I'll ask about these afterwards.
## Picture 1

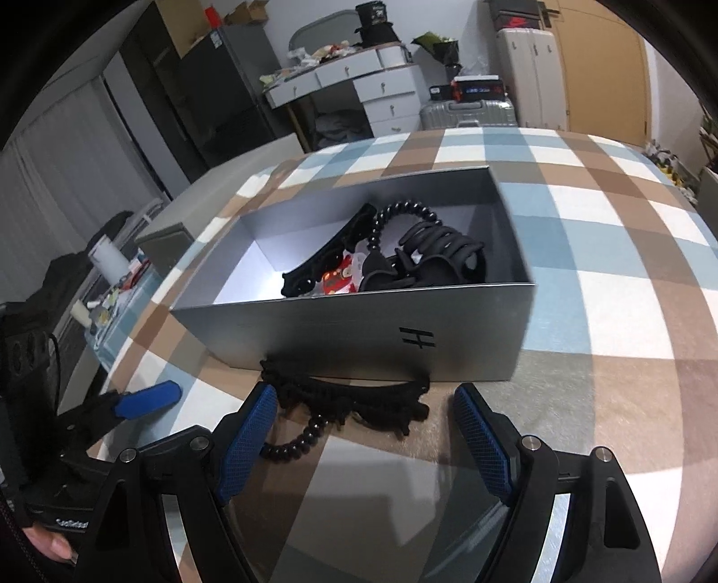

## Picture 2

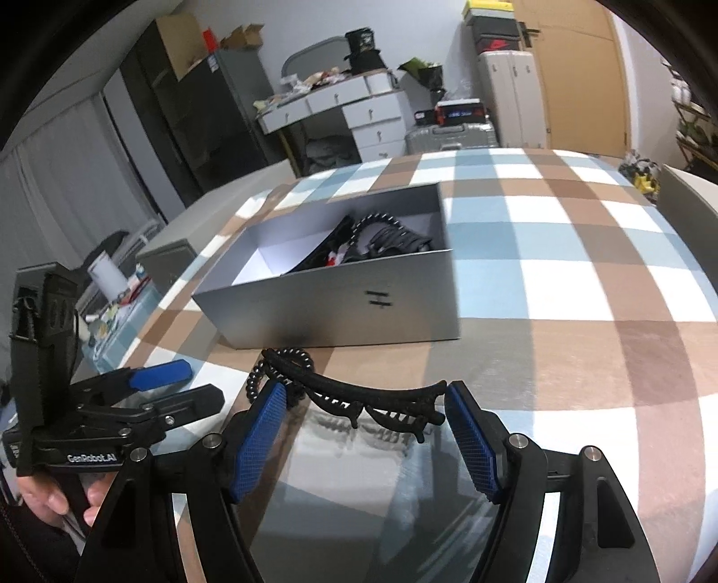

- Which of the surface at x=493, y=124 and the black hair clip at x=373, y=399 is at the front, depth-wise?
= black hair clip at x=373, y=399
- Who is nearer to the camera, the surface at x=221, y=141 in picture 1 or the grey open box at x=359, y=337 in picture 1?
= grey open box at x=359, y=337 in picture 1
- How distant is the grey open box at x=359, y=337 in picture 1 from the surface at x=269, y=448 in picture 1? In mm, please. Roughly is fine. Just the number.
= 78
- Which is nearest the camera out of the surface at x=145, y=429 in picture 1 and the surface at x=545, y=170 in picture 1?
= surface at x=145, y=429 in picture 1
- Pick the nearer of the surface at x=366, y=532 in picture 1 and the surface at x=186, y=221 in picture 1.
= surface at x=366, y=532 in picture 1
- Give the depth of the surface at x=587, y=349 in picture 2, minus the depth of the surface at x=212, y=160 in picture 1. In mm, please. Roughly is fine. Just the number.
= -1761
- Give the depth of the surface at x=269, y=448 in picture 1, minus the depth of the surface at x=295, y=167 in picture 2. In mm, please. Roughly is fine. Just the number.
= -1725
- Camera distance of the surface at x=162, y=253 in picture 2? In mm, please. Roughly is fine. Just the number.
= 496
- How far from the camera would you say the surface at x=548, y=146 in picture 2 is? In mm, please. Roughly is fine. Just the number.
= 1433
